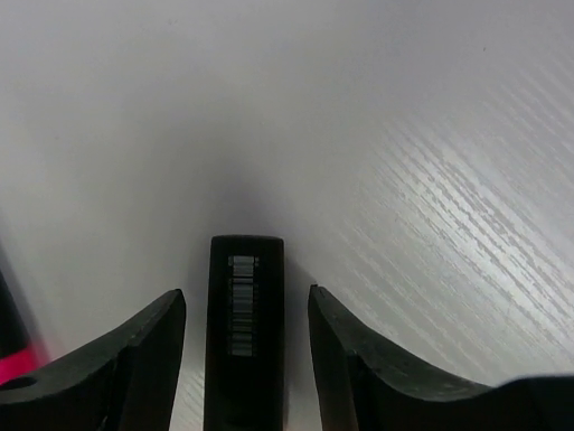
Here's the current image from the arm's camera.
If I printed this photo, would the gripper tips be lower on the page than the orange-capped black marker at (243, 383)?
No.
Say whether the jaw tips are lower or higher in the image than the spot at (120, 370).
In the image, the jaw tips appear higher than the spot at (120, 370).
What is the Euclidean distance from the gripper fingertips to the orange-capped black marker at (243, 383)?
The orange-capped black marker at (243, 383) is 1.1 inches away.
